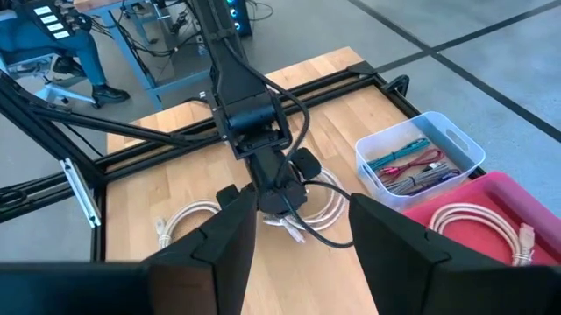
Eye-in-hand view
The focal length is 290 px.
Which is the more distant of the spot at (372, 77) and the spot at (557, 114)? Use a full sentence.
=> Between the spot at (372, 77) and the spot at (557, 114), the object deeper in the scene is the spot at (557, 114).
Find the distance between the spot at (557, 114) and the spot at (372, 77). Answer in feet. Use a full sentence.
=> The segment joining the spot at (557, 114) and the spot at (372, 77) has a length of 5.5 ft.
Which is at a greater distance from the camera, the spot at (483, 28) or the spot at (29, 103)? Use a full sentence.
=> Between the spot at (29, 103) and the spot at (483, 28), the one that lies farther from the camera is the spot at (483, 28).
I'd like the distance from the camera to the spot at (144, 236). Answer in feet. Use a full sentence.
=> The distance from the camera to the spot at (144, 236) is 1.9 ft.
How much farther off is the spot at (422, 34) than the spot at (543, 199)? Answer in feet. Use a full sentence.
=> The difference in camera distance, the spot at (422, 34) minus the spot at (543, 199), is 3.2 ft.
